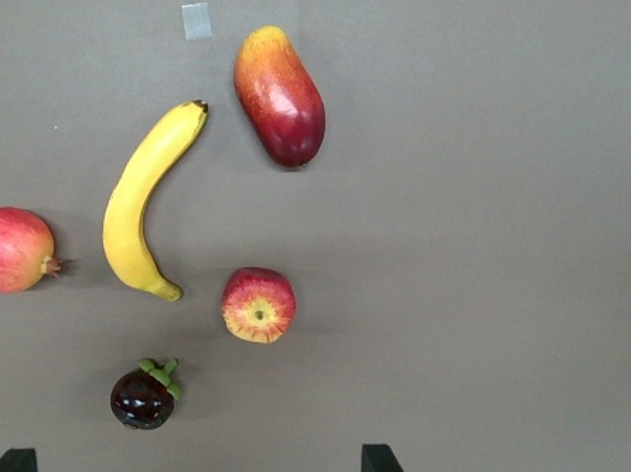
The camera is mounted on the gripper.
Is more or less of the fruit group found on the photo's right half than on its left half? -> Less.
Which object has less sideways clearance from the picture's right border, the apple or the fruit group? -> The apple.
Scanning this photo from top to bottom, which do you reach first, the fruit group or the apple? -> The apple.
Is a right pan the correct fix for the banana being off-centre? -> No.
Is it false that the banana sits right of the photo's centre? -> Yes.
